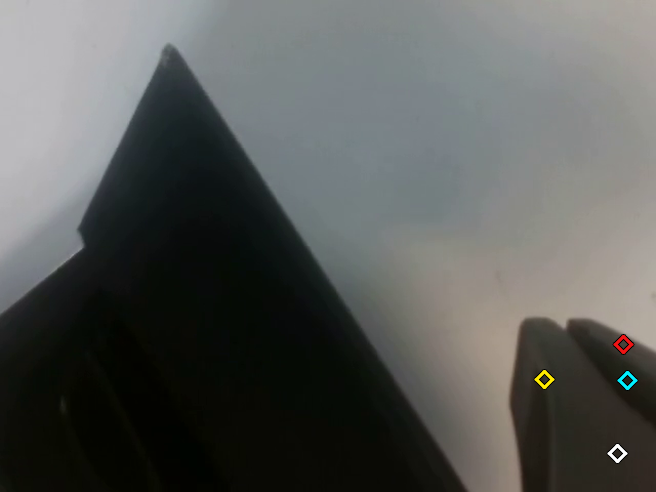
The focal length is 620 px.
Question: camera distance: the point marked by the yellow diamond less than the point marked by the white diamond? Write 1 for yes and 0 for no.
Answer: 0

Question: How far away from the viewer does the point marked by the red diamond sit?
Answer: 10.2cm

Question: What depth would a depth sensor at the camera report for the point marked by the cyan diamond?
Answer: 8.8cm

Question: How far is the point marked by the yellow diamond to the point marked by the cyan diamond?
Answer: 1.2cm

